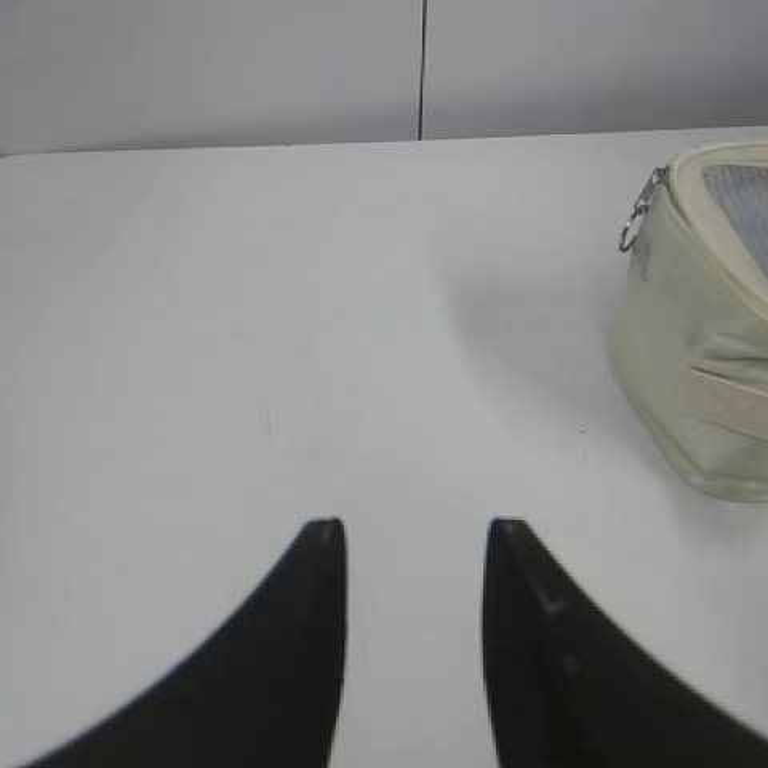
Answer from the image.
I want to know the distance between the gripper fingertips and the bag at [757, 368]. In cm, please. 31.8 cm
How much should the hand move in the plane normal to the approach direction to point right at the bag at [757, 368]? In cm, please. 17.1 cm to the right / 6.7 cm down
